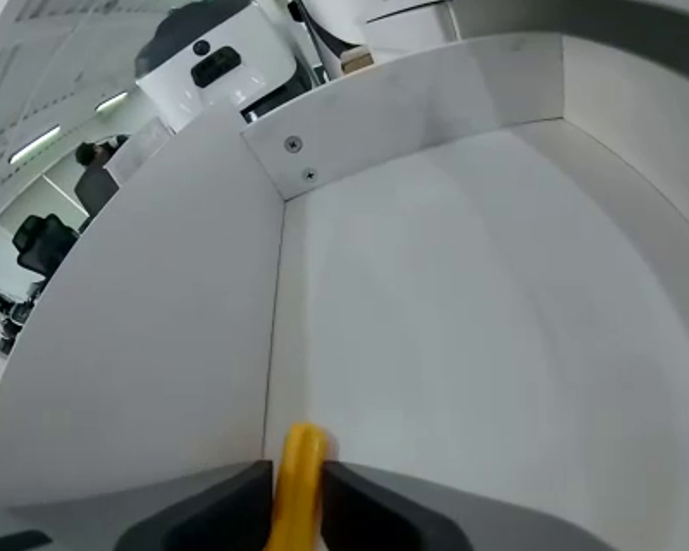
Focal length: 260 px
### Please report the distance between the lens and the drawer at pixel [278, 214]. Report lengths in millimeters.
234

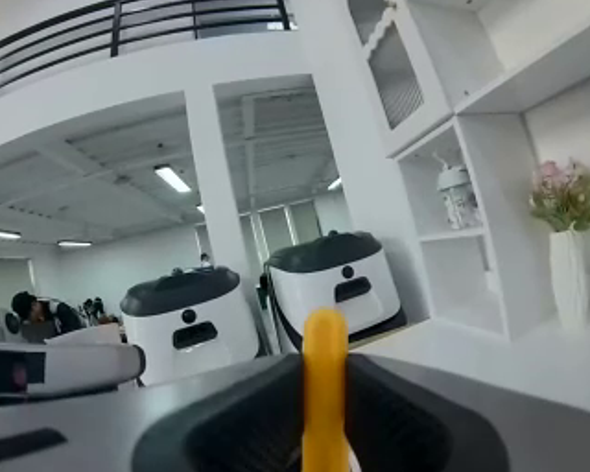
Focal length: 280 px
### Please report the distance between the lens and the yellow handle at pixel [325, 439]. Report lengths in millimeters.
102

